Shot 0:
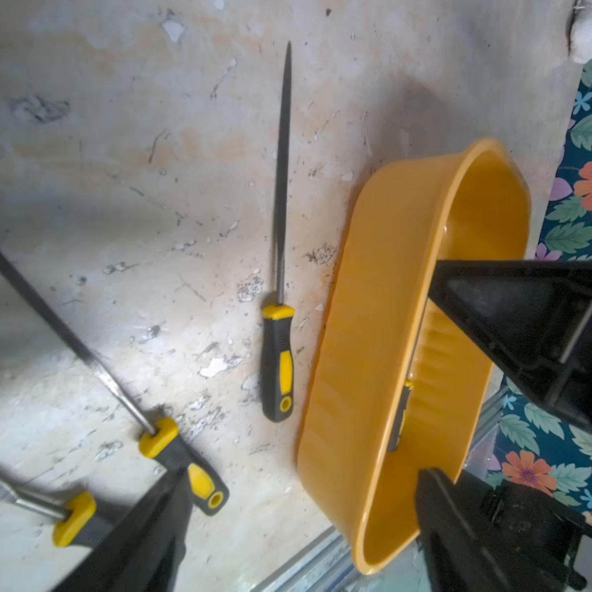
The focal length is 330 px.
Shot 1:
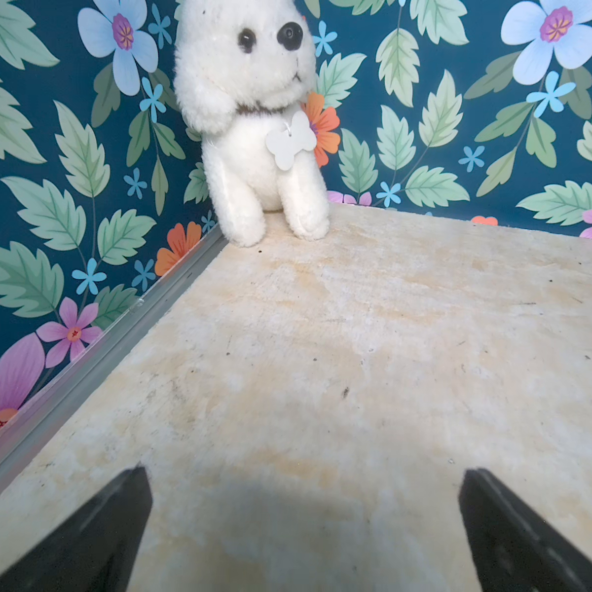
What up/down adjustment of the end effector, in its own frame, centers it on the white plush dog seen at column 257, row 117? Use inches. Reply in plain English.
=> A correction of 3.5 inches up.
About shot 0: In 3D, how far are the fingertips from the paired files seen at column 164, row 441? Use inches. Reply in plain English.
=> It's 3.1 inches.
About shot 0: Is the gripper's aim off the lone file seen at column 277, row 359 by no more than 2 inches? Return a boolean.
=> True
